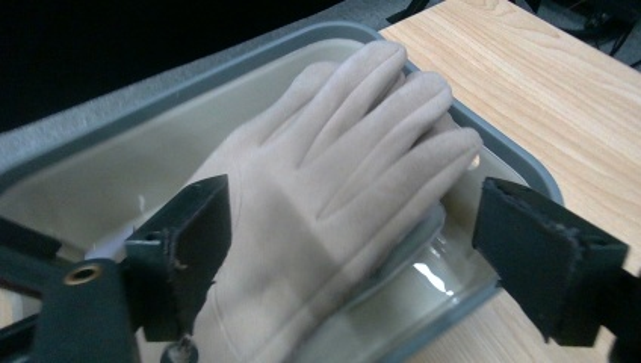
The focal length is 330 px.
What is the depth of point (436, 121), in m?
0.151
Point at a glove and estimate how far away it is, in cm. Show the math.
Location: (340, 162)
Opposite edges: (231, 133), (373, 267)
Span in pixels = √((373 − 231)² + (267 − 133)²) = 195 px
Actual span ≈ 8.4 cm
Depth = focal length × actual span ÷ span in pixels = 330 × 8.4 ÷ 195 = 14.2 cm
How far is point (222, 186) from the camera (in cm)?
8.8
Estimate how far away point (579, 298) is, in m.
0.063
